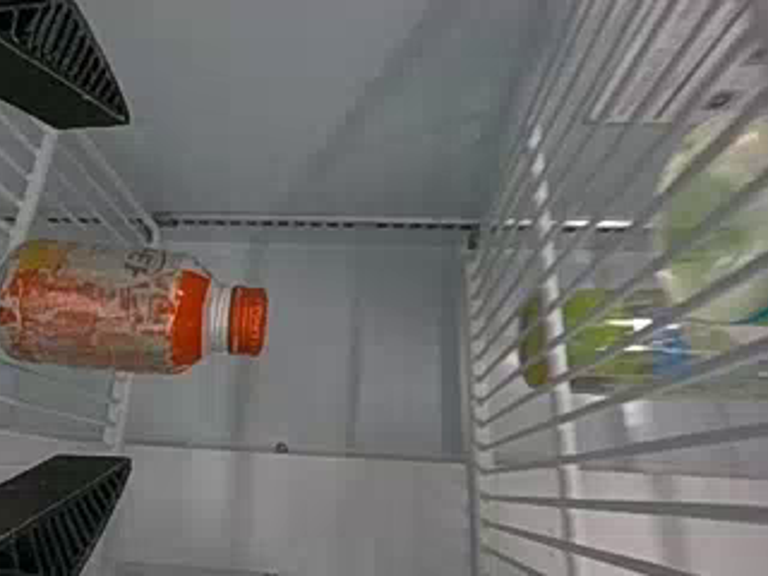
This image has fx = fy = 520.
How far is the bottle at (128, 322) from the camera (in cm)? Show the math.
True span ~ 6.0 cm
Endpoints: (125, 369), (134, 249)
Span in the image = sqrt((134 - 125)**2 + (369 - 249)**2) = 120 px
Distance from the camera = focal length * true span / span in the image = 520 * 6.0 / 120 = 26.0 cm
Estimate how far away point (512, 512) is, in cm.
36.7
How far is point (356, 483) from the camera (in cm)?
39.2
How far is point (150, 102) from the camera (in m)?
0.318
